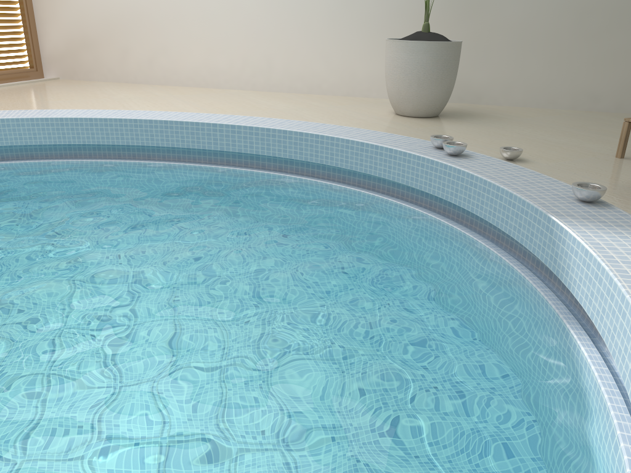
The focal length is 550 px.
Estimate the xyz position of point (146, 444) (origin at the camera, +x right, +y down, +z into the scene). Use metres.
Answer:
(-0.45, 0.56, 1.46)

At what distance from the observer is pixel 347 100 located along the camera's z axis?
5.79 metres

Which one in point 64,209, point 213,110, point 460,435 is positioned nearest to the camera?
point 460,435

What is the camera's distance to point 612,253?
188 centimetres

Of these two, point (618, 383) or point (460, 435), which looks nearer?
point (460, 435)

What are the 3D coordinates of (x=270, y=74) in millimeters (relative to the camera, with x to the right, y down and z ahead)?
(-513, -1839, 6189)

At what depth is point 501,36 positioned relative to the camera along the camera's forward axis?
5.42 metres

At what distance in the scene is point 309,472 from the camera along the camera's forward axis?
1.38 meters

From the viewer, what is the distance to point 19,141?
160 inches

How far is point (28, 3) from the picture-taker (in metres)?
6.62

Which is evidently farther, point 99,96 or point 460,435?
point 99,96

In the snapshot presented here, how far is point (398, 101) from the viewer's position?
4810 millimetres

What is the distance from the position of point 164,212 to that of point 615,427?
8.02ft

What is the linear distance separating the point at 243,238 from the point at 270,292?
0.61 metres

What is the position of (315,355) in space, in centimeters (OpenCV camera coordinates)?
(0, 41, 186)

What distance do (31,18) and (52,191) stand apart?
4395 millimetres

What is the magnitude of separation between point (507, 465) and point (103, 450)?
3.46ft

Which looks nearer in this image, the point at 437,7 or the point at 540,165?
the point at 540,165

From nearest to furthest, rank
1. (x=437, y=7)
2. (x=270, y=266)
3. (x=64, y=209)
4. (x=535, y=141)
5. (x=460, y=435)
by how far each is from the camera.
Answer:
1. (x=460, y=435)
2. (x=270, y=266)
3. (x=64, y=209)
4. (x=535, y=141)
5. (x=437, y=7)

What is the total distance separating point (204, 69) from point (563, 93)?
3.91 metres

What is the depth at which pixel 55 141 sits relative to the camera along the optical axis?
4111mm

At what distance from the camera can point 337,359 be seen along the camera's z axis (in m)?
1.84

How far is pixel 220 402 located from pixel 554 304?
1.40m
